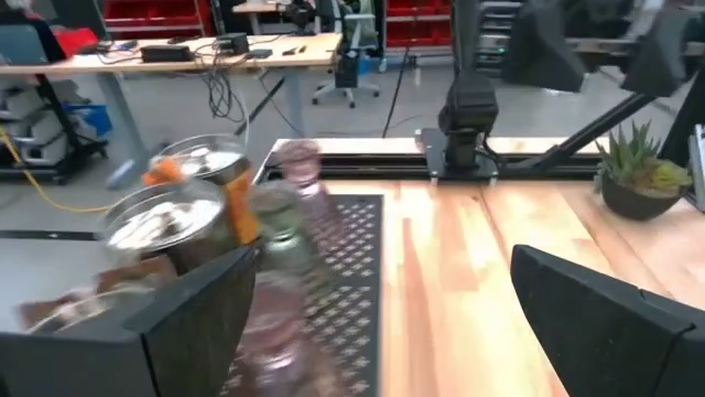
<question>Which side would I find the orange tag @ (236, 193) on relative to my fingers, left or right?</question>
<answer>left</answer>
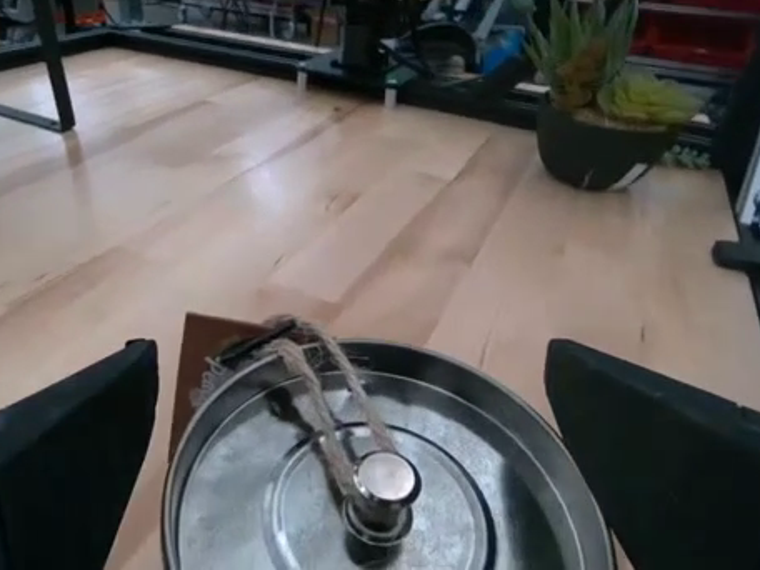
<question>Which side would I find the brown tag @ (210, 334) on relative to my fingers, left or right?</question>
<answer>left</answer>
